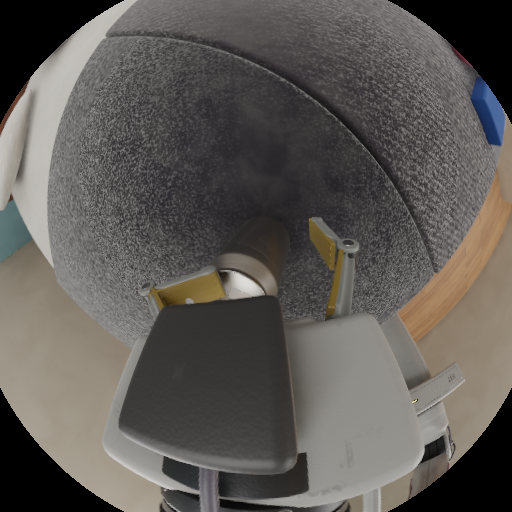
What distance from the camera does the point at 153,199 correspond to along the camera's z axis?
0.716 feet

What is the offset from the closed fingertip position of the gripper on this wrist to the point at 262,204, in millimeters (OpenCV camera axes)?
(9, -52, 43)

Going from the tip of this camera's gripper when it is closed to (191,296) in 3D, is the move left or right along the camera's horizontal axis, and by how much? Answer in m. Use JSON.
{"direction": "left", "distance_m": 0.048}

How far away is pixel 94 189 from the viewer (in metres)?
0.208

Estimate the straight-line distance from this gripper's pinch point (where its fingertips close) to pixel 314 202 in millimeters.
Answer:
101

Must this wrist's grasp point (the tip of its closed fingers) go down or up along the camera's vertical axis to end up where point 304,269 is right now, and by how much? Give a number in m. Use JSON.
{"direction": "down", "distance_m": 0.034}

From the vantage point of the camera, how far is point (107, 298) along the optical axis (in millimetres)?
348

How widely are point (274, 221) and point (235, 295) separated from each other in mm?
97

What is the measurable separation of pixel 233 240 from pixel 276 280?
0.179 ft

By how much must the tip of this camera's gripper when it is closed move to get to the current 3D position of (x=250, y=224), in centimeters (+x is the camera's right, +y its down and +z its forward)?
(-0.5, -2.0, 1.2)

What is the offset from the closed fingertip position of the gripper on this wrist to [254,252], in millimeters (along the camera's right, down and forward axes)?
(-1, 11, -33)

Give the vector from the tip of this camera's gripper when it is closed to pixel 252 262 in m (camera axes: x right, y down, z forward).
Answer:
(-0.002, 0.018, -0.040)

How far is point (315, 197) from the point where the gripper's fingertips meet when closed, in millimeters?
104

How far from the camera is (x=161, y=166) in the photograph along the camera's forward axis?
195mm

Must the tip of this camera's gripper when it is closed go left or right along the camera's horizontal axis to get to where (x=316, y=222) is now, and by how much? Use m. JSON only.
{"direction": "right", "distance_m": 0.057}

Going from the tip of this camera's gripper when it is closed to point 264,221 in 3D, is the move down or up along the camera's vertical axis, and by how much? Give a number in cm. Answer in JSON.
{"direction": "up", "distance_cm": 2.5}

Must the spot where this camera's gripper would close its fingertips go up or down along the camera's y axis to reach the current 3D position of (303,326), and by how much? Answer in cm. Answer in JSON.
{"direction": "down", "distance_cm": 3.6}

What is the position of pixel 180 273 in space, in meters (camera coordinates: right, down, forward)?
(-0.130, 0.030, 0.278)

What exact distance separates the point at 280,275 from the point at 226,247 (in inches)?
2.14

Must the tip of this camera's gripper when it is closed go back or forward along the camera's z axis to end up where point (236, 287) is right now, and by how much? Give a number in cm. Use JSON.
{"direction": "back", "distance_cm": 3.3}
